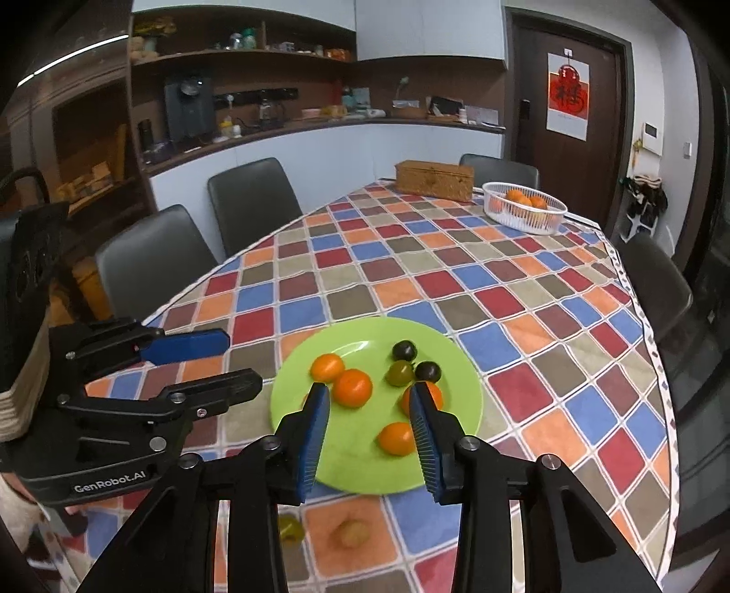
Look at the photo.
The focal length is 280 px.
viewer distance to the white basket located at (525, 208) (cm) = 57.0
farther item, the green fruit located at (400, 373) vs the green plate located at (361, 465) = green fruit
the tan fruit located at (352, 534) observed depth (cm) = 16.8
the wicker box located at (434, 180) camera range (cm) = 80.3
